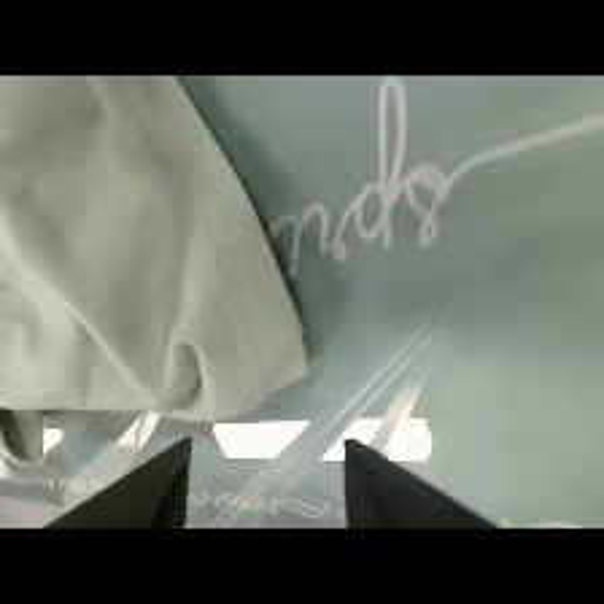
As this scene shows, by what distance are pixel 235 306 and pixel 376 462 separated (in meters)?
0.076

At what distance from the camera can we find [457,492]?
0.227 meters

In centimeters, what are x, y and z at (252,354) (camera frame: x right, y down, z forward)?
(-0.4, 0.7, 22.0)

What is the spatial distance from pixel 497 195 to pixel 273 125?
0.075m

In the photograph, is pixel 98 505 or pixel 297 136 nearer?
pixel 98 505

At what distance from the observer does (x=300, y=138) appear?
0.650ft

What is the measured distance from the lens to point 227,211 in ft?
0.699

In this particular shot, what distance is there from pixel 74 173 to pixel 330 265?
0.093m

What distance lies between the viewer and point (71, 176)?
210 millimetres

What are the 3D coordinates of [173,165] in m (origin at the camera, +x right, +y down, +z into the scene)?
(-0.030, -0.058, 0.211)

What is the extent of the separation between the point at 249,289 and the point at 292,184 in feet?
0.128

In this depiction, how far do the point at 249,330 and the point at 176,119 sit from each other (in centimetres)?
7.6

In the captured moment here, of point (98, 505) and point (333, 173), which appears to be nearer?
point (98, 505)

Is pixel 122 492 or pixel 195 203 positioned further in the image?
pixel 195 203

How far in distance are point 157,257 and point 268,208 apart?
0.139ft

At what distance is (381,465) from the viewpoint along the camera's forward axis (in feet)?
0.553

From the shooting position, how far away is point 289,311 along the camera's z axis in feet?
0.725

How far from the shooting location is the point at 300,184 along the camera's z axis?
206mm

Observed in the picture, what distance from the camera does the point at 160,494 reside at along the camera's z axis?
0.152 m

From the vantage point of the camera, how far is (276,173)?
0.209 m

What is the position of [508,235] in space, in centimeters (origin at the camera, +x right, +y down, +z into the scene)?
(6.9, -2.8, 17.4)
